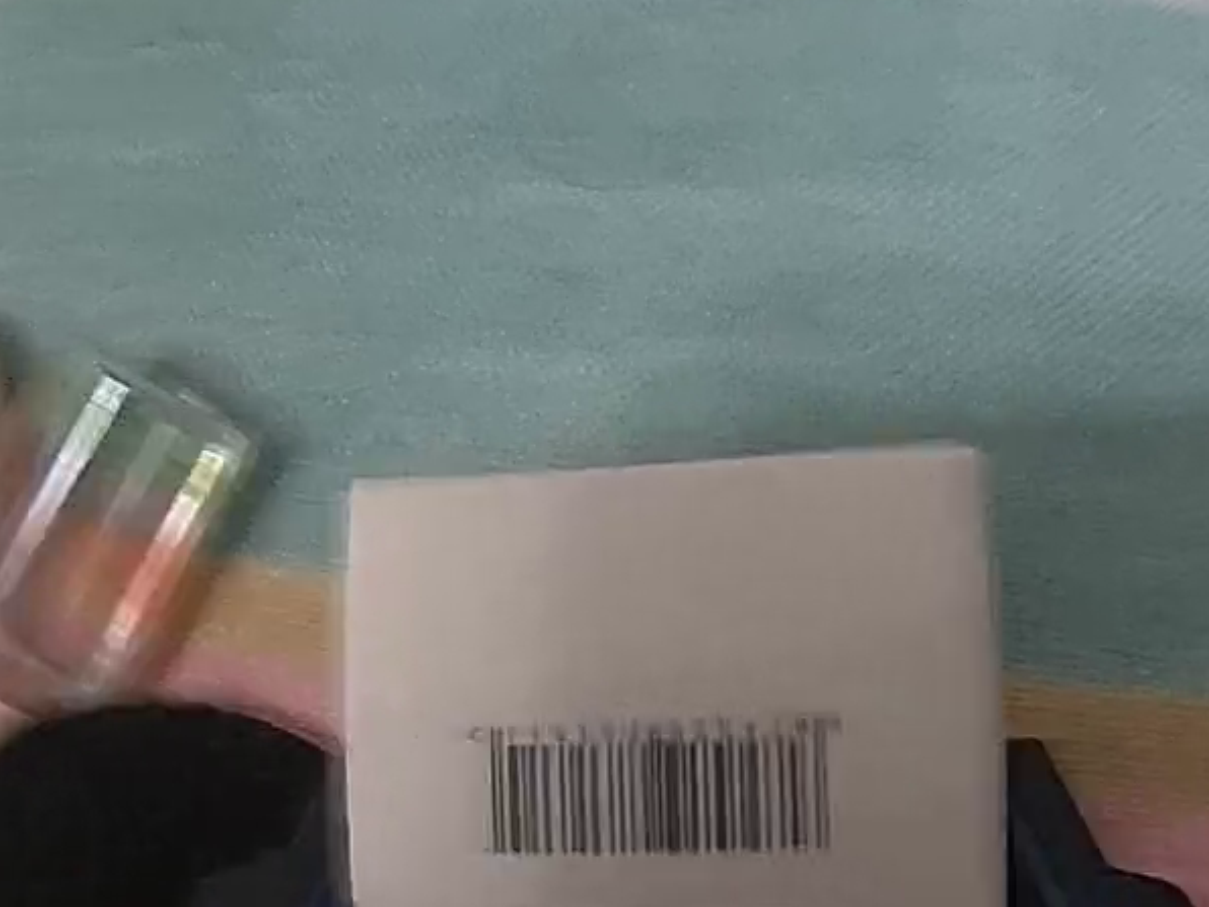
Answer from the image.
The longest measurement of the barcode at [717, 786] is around 1 in.
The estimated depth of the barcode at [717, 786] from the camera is 4 in.
